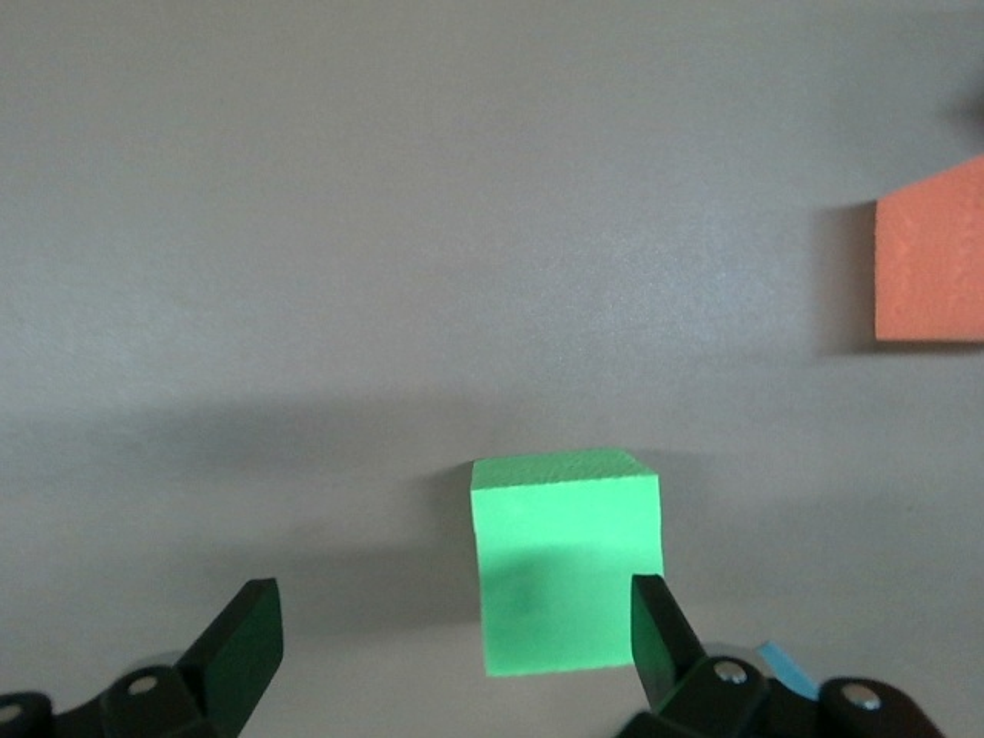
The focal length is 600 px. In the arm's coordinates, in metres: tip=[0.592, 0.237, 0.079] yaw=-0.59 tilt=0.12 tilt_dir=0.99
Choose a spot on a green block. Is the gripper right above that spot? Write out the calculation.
Green block: at (565, 521)
Spot straight below the gripper: (468, 517)
Offset right in the image ≈ 0.033 m
Offset up in the image ≈ 0.012 m
Image right, in the arm's axes = (cos(yaw), sin(yaw)) = (cos(-0.59), sin(-0.59)) = (0.831, -0.556)
Image up, in the arm's axes = (-sin(yaw), cos(yaw)) = (0.556, 0.831)
Move = offset right · image right + offset up · image up = 0.033 · (0.831, -0.556) + 0.012 · (0.556, 0.831) = (0.034, -0.008) m
New position = tip + move = (0.592, 0.237) + (0.034, -0.008) = (0.626, 0.229) m
Length of the move = √(0.034² + (-0.008)²) = 0.035 m
Lined up (within 0.02 m)? 0.035 ≥ 0.02, so no
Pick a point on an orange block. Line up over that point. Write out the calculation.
Orange block: at (930, 222)
Spot straight below the gripper: (468, 517)
Offset right in the image ≈ 0.173 m
Offset up in the image ≈ 0.114 m
Image right, in the arm's axes = (cos(yaw), sin(yaw)) = (cos(-0.59), sin(-0.59)) = (0.831, -0.556)
Image up, in the arm's axes = (-sin(yaw), cos(yaw)) = (0.556, 0.831)
Move = offset right · image right + offset up · image up = 0.173 · (0.831, -0.556) + 0.114 · (0.556, 0.831) = (0.207, -0.001) m
New position = tip + move = (0.592, 0.237) + (0.207, -0.001) = (0.799, 0.236) m
Length of the move = √(0.207² + (-0.001)²) = 0.207 m
Lined up before moving (within 0.02 m)? 0.207 ≥ 0.02, so no
